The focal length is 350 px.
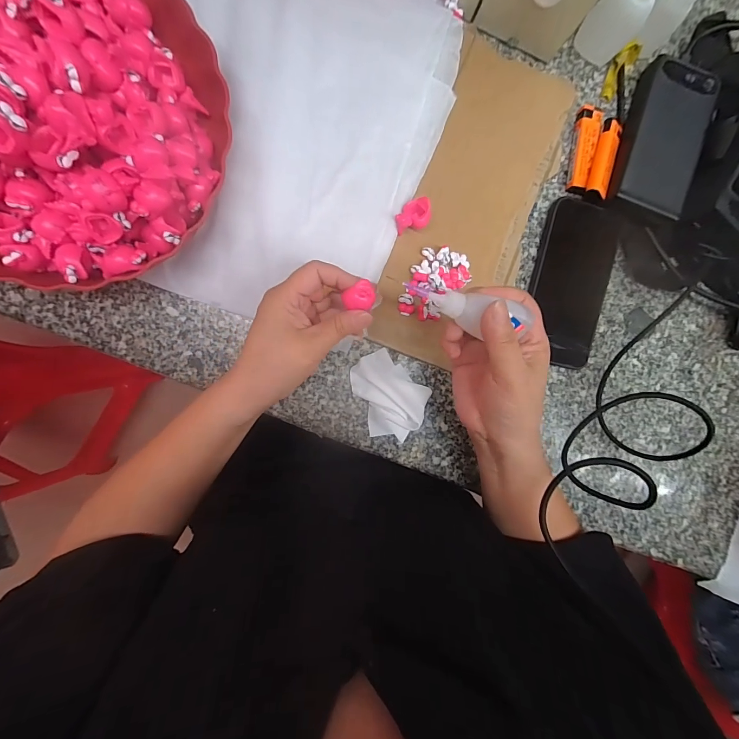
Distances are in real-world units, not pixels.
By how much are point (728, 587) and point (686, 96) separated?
0.553m

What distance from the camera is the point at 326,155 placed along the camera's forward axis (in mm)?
313

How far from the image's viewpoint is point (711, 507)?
40.9 cm

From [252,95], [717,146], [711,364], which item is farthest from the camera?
[711,364]

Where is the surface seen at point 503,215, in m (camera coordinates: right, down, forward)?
(0.133, -0.152, 0.346)

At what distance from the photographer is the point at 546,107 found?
1.149ft

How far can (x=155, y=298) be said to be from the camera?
0.315 meters

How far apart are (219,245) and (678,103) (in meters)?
0.467

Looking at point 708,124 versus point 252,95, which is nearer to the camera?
point 252,95

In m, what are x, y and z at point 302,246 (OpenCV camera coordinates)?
(-0.061, -0.111, 0.317)

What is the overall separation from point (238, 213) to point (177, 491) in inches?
9.41

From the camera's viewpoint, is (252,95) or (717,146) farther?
(717,146)

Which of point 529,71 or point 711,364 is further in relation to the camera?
point 711,364

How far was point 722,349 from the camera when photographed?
0.397m

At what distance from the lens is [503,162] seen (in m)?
0.341

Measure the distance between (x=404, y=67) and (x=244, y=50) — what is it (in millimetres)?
138

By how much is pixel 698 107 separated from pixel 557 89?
14.0 centimetres

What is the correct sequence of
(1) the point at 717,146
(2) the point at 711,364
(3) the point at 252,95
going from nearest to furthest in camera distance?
(3) the point at 252,95
(1) the point at 717,146
(2) the point at 711,364

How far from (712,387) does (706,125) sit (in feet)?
0.902

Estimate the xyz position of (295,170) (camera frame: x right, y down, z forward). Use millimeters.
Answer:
(-65, -176, 310)

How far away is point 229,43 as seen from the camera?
0.296m

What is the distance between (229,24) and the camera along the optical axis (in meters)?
0.296

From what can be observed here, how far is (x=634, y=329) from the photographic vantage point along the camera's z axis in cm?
37.8
